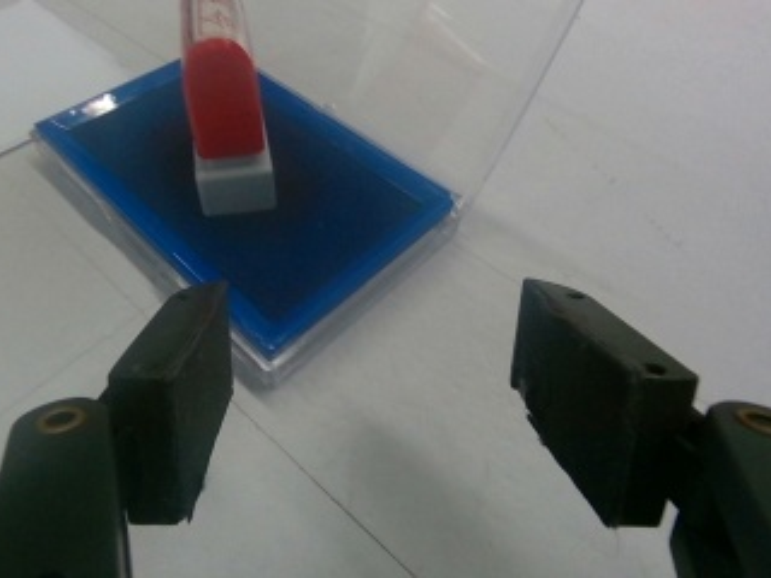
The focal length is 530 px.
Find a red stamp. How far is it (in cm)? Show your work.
Location: (227, 114)
Endpoints: (185, 110), (262, 100)
Span in the image = sqrt((262 - 185)^2 + (110 - 100)^2) = 78 px
Actual span ≈ 2.2 cm
Distance = focal length * actual span / span in the image = 530 * 2.2 / 78 = 14.9 cm
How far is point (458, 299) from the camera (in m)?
0.170
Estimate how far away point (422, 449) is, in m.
0.142
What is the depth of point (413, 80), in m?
0.243
